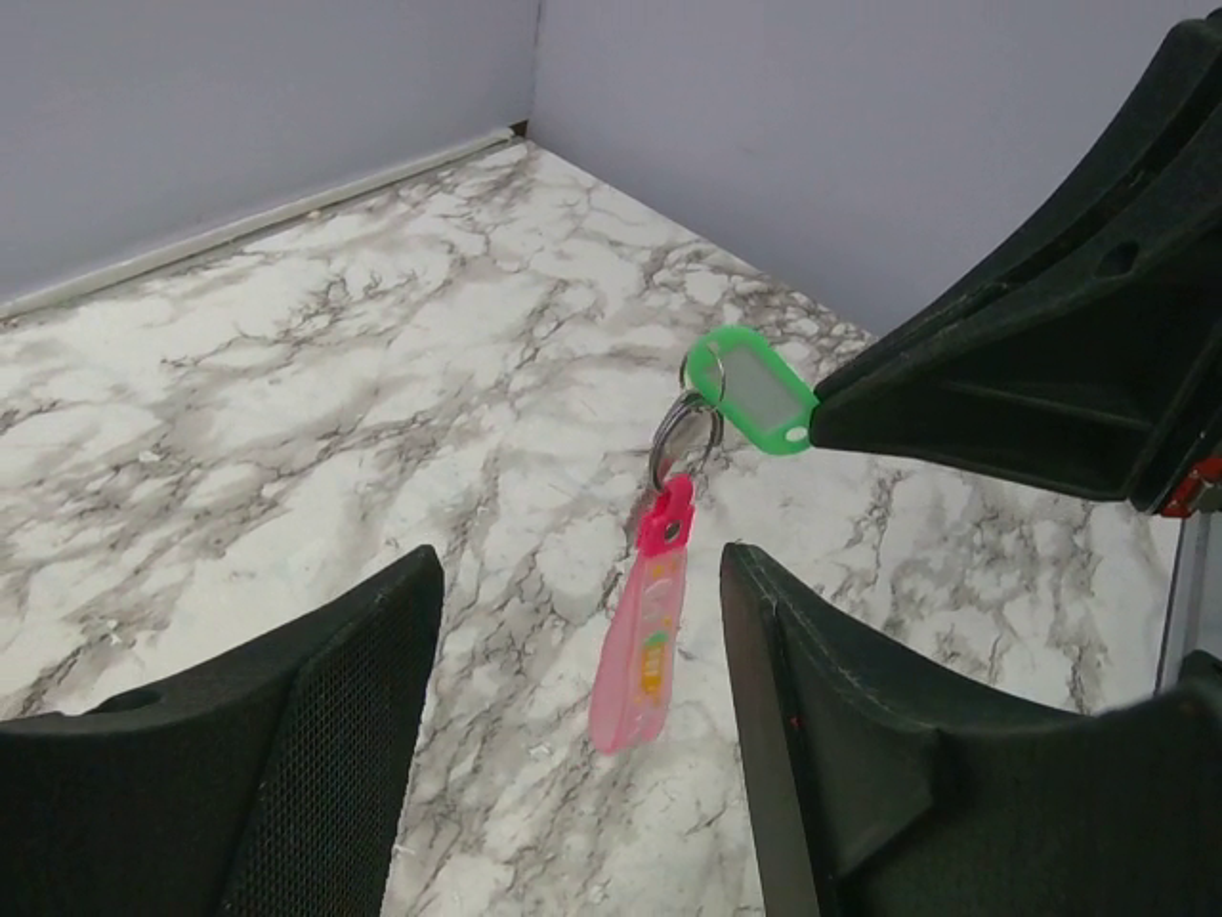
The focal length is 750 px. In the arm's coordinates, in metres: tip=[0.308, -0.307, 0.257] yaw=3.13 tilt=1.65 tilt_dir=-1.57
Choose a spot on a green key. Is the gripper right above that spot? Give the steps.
Green key: pixel (736, 367)
Where the gripper would land: (481, 903)
Error right in the picture ≈ 0.038 m
Error up in the picture ≈ 0.063 m
Picture right, in the arm's axes = (cos(yaw), sin(yaw)) = (cos(3.13), sin(3.13)) = (-1.000, 0.012)
Picture up, in the arm's axes = (-sin(yaw), cos(yaw)) = (-0.012, -1.000)
Move = error right * picture right + error up * picture up = 0.038 * (-1.000, 0.012) + 0.063 * (-0.012, -1.000) = (-0.039, -0.063) m
Goal = tip + move = (0.308, -0.307) + (-0.039, -0.063) = (0.269, -0.370) m
Length of the move = sqrt((-0.039)^2 + (-0.063)^2) = 0.074 m
Lined up (within 0.02 m)? 0.074 >= 0.02, so no
